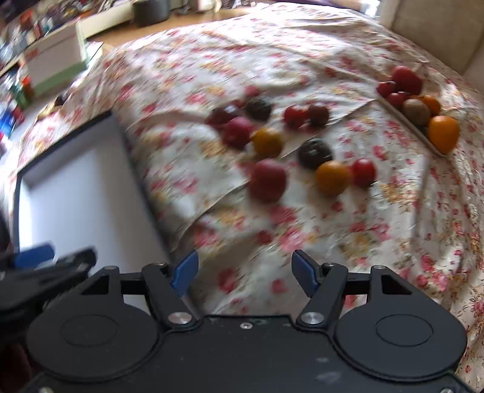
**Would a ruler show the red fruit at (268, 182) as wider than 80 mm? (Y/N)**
N

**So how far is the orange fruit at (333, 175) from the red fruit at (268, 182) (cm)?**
6.7 cm

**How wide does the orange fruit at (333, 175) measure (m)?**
0.036 m

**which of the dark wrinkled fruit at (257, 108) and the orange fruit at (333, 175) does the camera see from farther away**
the dark wrinkled fruit

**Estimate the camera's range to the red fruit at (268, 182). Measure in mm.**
220 mm

